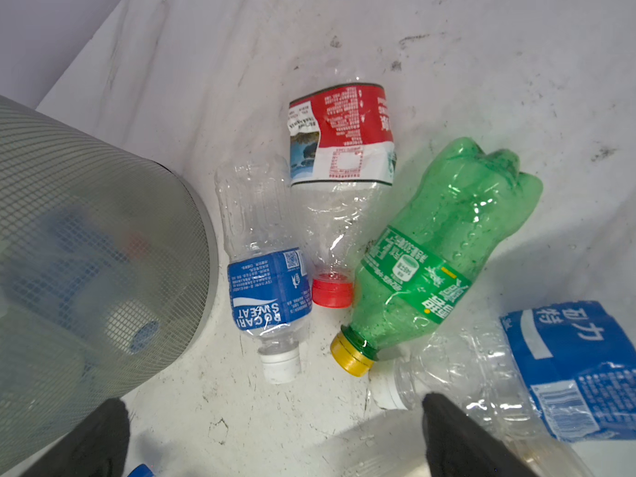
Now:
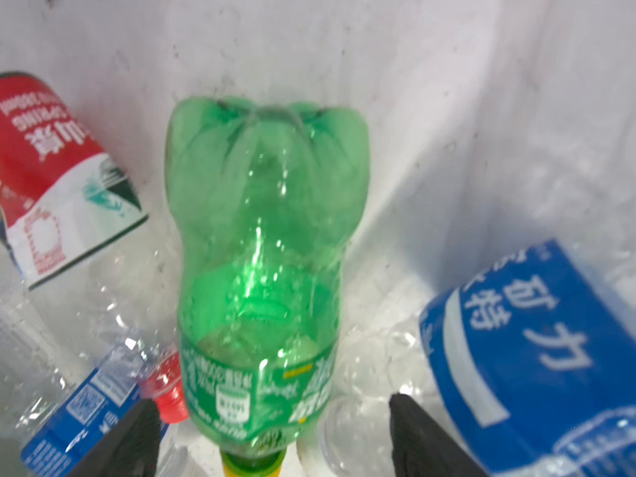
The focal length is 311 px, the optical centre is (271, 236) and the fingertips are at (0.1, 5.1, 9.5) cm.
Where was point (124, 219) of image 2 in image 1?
[389, 178]
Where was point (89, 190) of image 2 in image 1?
[389, 155]
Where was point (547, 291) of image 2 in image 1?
[586, 315]
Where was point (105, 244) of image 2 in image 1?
[381, 182]
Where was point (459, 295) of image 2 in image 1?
[535, 309]
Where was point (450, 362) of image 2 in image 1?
[523, 331]
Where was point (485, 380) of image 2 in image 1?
[543, 340]
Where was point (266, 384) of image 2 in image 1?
[431, 265]
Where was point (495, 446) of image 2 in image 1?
[538, 369]
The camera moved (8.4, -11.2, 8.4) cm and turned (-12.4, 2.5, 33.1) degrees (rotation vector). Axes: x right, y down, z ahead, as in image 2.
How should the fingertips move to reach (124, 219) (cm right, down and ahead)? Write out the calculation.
Match in image 1: (389, 178)
Lens distortion: small
With the camera's turn undone = (389, 178) rotated by (12.4, -2.5, -33.1) degrees = (310, 52)
Disparity in x = 310 - 124 = 186 px
Pixels from centre = 310 - 271 = 39 px
Depth = (focal length · move right - pixels from centre · move ahead) / disparity = (311 · 8.4 - 39 · 8.4) / 186 = (2612.4 - 327.6) / 186 = 2284.8 / 186 = 12.3 cm
Right of the camera = (x - centre x) · depth / focal length = (124 - 271) · 12.3 / 311 = -5.8 cm
Down from the camera = (y - centre y) · depth / focal length = (219 - 236) · 12.3 / 311 = -0.7 cm
Offset = (right, down, depth) - fingertips = (-5.8, -0.7, 12.3) - (0.1, 5.1, 9.5) = (-5.9, -5.8, 2.8) cm
Would closing now pinch that exact spot? no
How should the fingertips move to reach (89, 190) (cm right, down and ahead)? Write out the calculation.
Match in image 1: (389, 155)
Lens distortion: small
With the camera's turn undone = (389, 155) rotated by (12.4, -2.5, -33.1) degrees = (297, 28)
Disparity in x = 297 - 89 = 208 px
Pixels from centre = 297 - 271 = 26 px
Depth = (focal length · move right - pixels from centre · move ahead) / disparity = (311 · 8.4 - 26 · 8.4) / 208 = (2612.4 - 218.4) / 208 = 2394 / 208 = 11.5 cm
Right of the camera = (x - centre x) · depth / focal length = (89 - 271) · 11.5 / 311 = -6.7 cm
Down from the camera = (y - centre y) · depth / focal length = (190 - 236) · 11.5 / 311 = -1.7 cm
Offset = (right, down, depth) - fingertips = (-6.7, -1.7, 11.5) - (0.1, 5.1, 9.5) = (-6.8, -6.8, 2.0) cm
Would closing now pinch that exact spot? no
